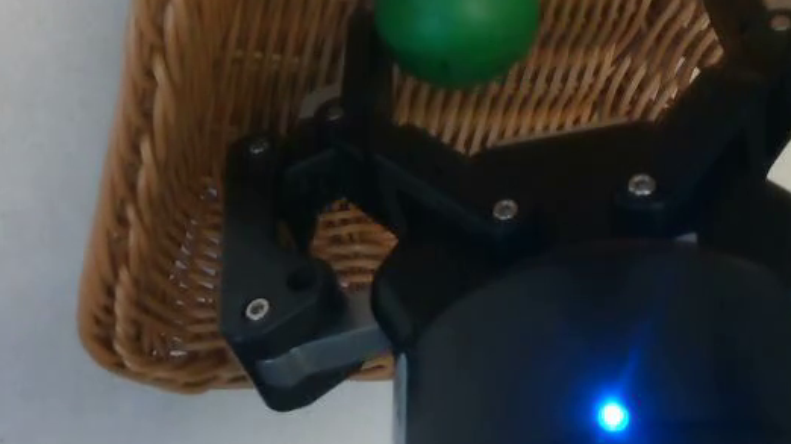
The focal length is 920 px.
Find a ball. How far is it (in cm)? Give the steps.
Location: (456, 6)
Edges: (373, 5), (540, 5)
Span in pixels = 540 - 373 = 167 px
Physical span ≈ 4.4 cm
Depth = focal length * physical span / span in pixels = 920 * 4.4 / 167 = 24.2 cm
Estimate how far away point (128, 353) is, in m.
0.257
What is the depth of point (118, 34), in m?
0.270
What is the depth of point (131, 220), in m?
0.226
